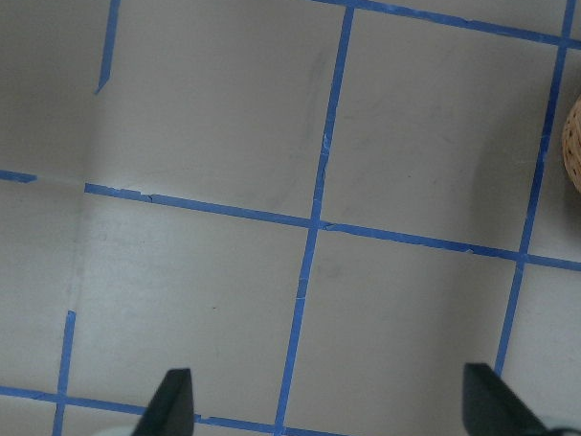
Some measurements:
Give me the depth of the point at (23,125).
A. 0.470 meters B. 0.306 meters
A.
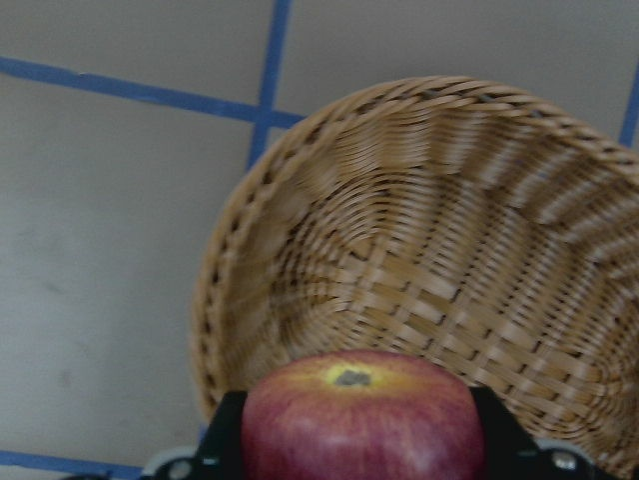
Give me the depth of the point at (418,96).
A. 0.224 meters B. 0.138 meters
A.
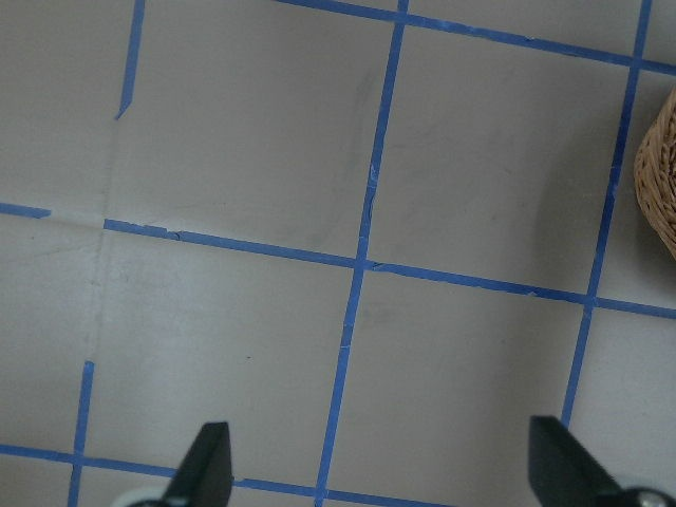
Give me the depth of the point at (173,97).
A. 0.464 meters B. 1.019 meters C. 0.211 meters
A.
